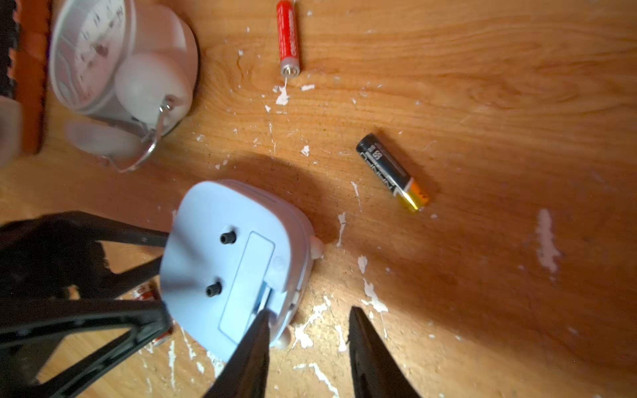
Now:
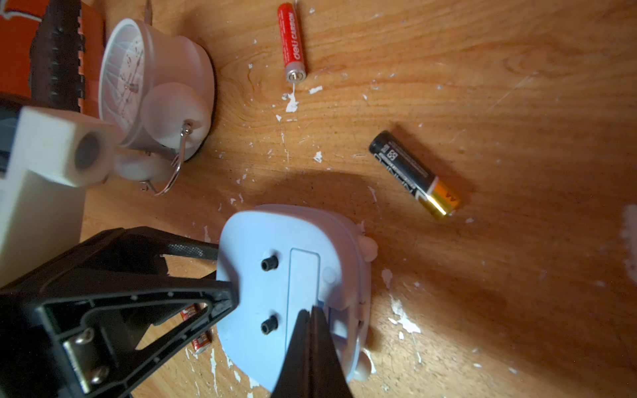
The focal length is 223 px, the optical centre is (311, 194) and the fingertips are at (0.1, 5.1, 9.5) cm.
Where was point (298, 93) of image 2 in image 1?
[290, 87]
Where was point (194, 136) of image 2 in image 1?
[174, 114]
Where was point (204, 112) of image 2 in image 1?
[187, 91]
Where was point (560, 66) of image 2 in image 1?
[506, 101]
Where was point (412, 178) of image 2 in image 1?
[392, 177]
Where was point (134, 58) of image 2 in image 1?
[105, 18]
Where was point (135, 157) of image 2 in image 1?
[95, 127]
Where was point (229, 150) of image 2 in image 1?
[209, 133]
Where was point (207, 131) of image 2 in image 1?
[187, 111]
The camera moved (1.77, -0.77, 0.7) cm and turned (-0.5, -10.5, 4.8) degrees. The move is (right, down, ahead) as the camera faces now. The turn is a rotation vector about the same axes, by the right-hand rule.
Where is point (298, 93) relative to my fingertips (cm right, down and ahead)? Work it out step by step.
In image 1: (290, 87)
Lens distortion: small
With the camera's turn undone = (290, 87) rotated by (0.5, 10.5, -4.8) degrees = (322, 85)
Shift in x = 322 - 298 = 24 px
Pixels from centre = 322 - 311 = 11 px
Depth = (focal length * move right - pixels from centre * move ahead) / shift = (223 * 1.77 - 11 * 0.7) / 24 = (394.71 - 7.7) / 24 = 387.01 / 24 = 16.1 cm
Right of the camera ~ -1.0 cm
Down from the camera ~ -6.8 cm
From the fingertips = (right, down, depth) - fingertips = (-1.0, -6.8, 16.1) - (0.1, 5.1, 9.5) = (-1.1, -11.9, 6.6) cm
Between the fingers? no
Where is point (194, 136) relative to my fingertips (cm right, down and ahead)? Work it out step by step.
In image 1: (174, 114)
Lens distortion: small
With the camera's turn undone = (174, 114) rotated by (0.5, 10.5, -4.8) degrees = (219, 128)
Shift in x = 219 - 194 = 25 px
Pixels from centre = 219 - 311 = -92 px
Depth = (focal length * move right - pixels from centre * move ahead) / shift = (223 * 1.77 - (-92) * 0.7) / 25 = (394.71 - (-64.4)) / 25 = 459.11 / 25 = 18.4 cm
Right of the camera ~ -9.7 cm
Down from the camera ~ -4.4 cm
From the fingertips = (right, down, depth) - fingertips = (-9.7, -4.4, 18.4) - (0.1, 5.1, 9.5) = (-9.8, -9.5, 8.9) cm
Between the fingers? no
